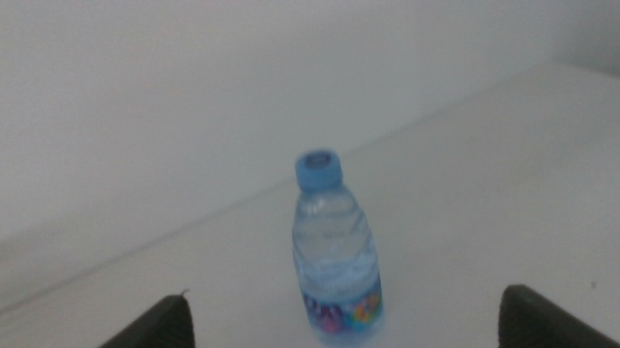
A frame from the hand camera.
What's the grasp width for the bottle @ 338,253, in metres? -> Something like 0.062 m.
